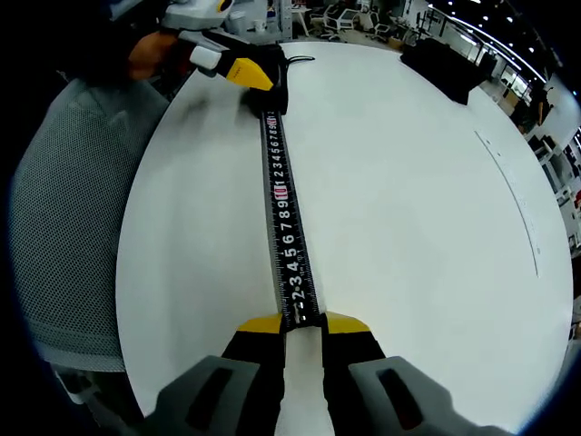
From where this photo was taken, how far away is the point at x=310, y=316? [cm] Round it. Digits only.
11
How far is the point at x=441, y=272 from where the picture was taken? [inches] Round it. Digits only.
5
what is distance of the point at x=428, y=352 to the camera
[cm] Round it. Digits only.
11
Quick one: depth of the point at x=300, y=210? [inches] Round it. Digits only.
6
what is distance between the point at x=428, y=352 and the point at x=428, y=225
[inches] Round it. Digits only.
5
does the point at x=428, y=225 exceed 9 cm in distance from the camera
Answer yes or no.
Yes
